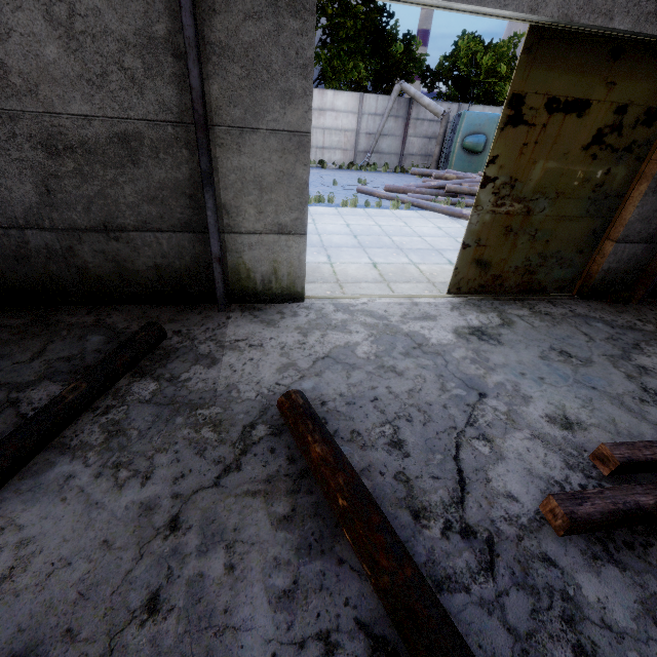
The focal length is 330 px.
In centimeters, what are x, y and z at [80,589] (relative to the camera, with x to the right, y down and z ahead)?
(-166, 175, 220)

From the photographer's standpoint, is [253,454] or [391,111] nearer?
[253,454]

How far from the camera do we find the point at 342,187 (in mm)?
14797

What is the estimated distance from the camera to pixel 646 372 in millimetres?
4727

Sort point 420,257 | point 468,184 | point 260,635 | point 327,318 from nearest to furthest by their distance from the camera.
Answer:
point 260,635 < point 327,318 < point 420,257 < point 468,184

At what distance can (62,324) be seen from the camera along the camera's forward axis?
15.1 feet

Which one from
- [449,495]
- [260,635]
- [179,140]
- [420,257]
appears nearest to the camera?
[260,635]

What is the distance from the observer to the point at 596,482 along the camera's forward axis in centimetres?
317

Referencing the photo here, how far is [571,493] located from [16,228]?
22.7 ft

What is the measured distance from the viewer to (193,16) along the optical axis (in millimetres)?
3428

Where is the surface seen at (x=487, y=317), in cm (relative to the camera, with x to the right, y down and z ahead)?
(275, -19, 569)

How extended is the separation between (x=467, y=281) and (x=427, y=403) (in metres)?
3.25

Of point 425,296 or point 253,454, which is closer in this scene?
point 253,454

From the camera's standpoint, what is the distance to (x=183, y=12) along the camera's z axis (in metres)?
3.27

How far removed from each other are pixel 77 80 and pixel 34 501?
13.9 ft

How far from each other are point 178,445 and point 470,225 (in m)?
5.35

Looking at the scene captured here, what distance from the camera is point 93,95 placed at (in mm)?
3701

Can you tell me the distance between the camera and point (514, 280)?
634 centimetres

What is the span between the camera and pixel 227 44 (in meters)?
3.64

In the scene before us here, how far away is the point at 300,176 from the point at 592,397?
189 inches

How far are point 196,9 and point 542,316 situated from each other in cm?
655

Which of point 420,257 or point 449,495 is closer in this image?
point 449,495

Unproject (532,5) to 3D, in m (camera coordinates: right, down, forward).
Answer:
(2.40, -3.80, 3.87)
